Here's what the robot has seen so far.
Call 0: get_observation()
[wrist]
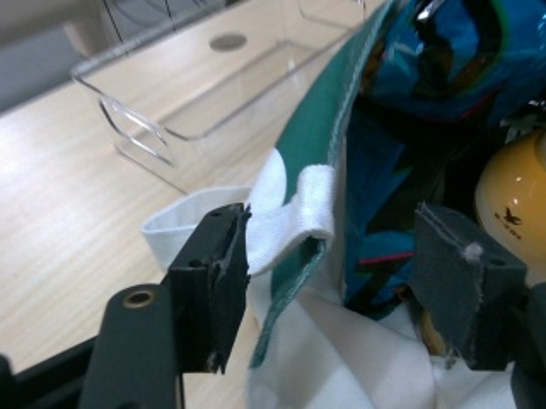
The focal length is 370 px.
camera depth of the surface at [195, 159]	26.3 cm
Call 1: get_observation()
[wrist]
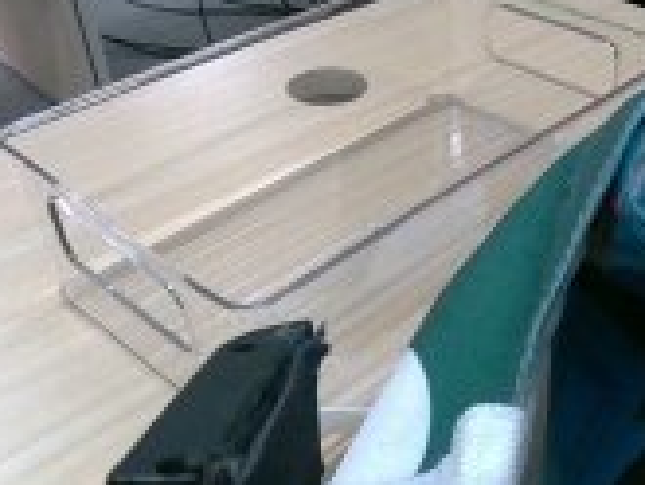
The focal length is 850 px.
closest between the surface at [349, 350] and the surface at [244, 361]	the surface at [244, 361]
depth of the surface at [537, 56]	55.4 cm
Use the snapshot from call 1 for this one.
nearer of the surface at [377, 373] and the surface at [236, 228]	the surface at [377, 373]
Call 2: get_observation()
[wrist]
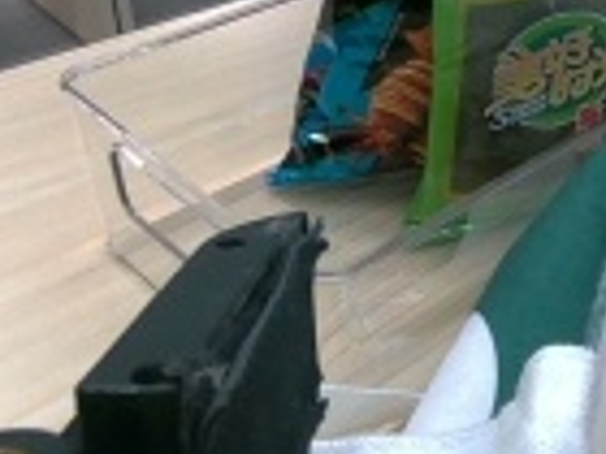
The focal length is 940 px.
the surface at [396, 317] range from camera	36.1 cm
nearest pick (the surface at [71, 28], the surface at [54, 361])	the surface at [54, 361]
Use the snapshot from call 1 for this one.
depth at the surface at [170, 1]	221.1 cm
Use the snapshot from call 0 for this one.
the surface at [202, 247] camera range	7.9 cm
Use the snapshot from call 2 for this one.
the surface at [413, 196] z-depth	37.4 cm
